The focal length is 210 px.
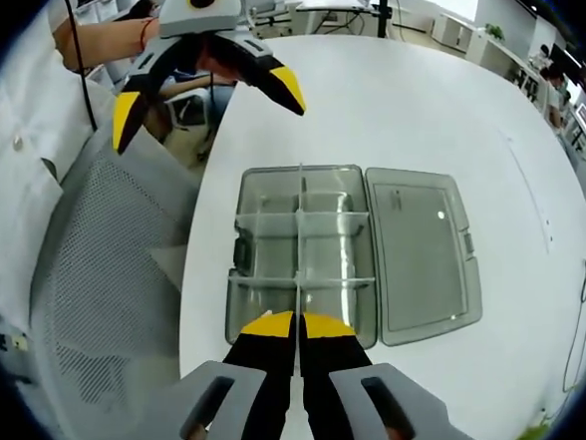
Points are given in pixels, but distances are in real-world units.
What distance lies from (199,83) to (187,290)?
96.0cm

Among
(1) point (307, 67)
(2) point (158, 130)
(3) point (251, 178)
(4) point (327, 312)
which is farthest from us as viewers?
(2) point (158, 130)

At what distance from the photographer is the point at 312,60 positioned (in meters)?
0.39

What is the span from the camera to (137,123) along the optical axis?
0.360ft

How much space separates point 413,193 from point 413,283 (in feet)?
0.31

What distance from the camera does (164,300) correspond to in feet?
0.67

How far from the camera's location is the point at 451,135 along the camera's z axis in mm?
258

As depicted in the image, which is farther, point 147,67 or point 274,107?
point 274,107

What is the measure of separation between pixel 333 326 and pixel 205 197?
0.741 ft

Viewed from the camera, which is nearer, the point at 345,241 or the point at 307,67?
the point at 345,241

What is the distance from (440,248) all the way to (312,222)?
13.3 centimetres

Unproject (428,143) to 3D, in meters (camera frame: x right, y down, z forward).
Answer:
(0.202, -0.115, 0.254)

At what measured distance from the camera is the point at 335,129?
27.8 centimetres

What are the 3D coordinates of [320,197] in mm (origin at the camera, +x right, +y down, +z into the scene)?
(30, -25, 231)

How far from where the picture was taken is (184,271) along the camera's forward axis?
0.712 ft

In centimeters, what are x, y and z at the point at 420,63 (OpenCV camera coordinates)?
(34.4, -42.8, 37.5)

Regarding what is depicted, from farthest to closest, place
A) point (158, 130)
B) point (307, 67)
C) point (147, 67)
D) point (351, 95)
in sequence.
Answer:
point (158, 130)
point (307, 67)
point (351, 95)
point (147, 67)

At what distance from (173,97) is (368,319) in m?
1.10

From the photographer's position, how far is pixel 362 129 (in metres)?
0.27

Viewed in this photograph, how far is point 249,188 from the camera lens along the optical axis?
0.680 feet

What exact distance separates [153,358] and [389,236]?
287 millimetres

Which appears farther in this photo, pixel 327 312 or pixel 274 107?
pixel 274 107

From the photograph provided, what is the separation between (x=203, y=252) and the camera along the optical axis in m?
0.22
